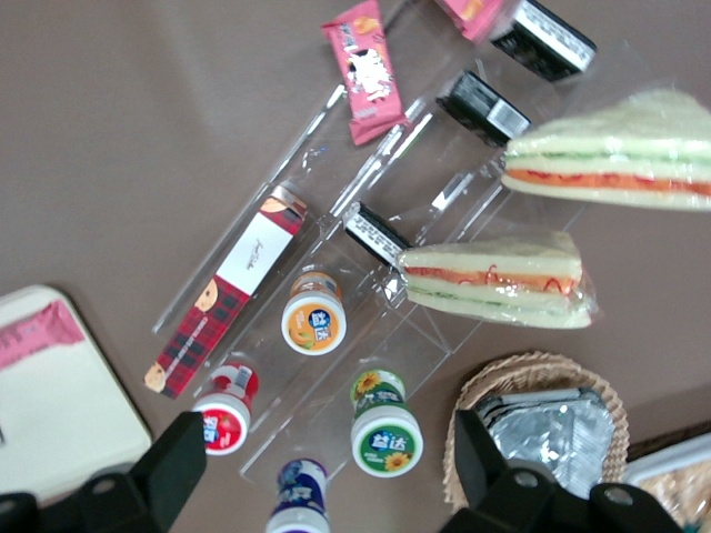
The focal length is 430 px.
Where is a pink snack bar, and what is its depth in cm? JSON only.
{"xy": [357, 33], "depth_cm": 40.2}
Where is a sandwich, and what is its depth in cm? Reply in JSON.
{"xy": [640, 150], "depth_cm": 28.5}
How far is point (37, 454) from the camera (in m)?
0.570
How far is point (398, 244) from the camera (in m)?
0.380
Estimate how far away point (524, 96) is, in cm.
47.5
